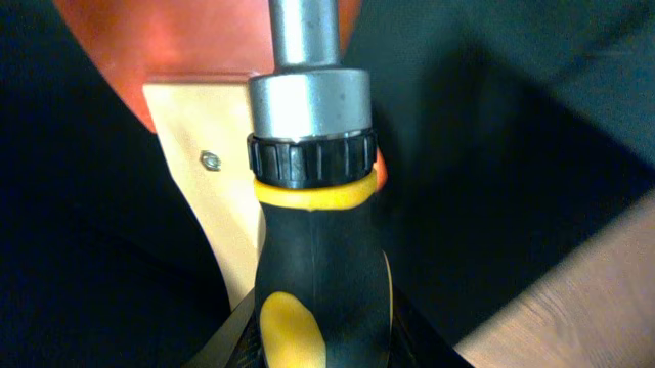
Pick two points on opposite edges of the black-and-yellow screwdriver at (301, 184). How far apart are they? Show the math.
True size ≈ 2.4 cm
Edge pixels: (255, 186), (374, 181)
Size in pixels = √((374 - 255)² + (186 - 181)²) = 119 px
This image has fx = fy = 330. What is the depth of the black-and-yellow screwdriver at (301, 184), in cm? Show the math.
Depth = focal length · true size / size in pixels = 330 · 2.4 / 119 = 6.7 cm
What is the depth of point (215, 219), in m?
0.120
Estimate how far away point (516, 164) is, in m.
0.157
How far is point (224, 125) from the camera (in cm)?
10.0
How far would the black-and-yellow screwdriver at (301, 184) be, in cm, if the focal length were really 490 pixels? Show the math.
Depth = focal length · true size / size in pixels = 490 · 2.4 / 119 = 9.9 cm
